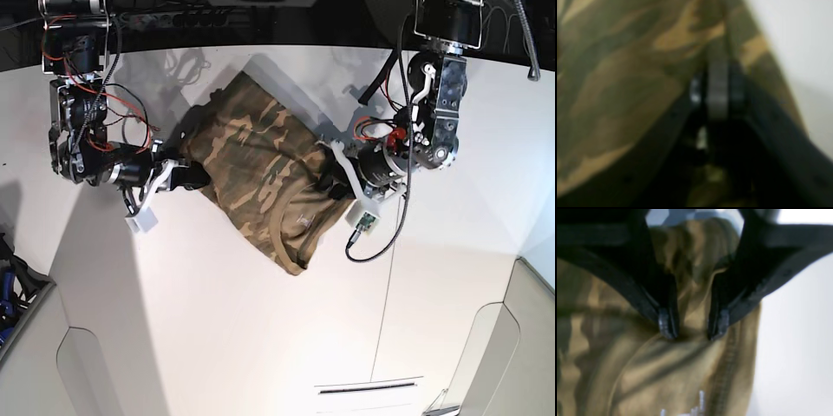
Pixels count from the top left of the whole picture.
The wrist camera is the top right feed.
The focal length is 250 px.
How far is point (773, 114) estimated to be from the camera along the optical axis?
79mm

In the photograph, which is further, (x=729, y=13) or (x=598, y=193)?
(x=729, y=13)

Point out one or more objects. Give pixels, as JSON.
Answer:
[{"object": "shirt", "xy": [623, 20]}]

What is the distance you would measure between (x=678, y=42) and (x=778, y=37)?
6.3 centimetres

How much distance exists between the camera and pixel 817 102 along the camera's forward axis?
0.108 m

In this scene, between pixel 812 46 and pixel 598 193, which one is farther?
pixel 812 46

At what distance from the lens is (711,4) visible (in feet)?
0.474

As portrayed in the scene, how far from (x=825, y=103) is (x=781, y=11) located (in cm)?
4.8

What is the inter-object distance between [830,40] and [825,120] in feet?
0.116

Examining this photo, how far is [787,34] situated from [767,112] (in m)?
0.054

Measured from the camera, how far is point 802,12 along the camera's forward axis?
108 millimetres

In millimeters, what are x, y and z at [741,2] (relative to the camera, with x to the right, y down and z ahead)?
(25, -55, 131)

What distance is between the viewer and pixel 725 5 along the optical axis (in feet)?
0.457

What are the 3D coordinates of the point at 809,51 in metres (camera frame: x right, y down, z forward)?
(0.052, -0.024, 0.108)

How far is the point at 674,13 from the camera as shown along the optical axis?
15.5 cm

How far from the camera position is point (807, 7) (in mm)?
106

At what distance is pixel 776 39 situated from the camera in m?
0.119

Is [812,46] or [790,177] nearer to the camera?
[790,177]
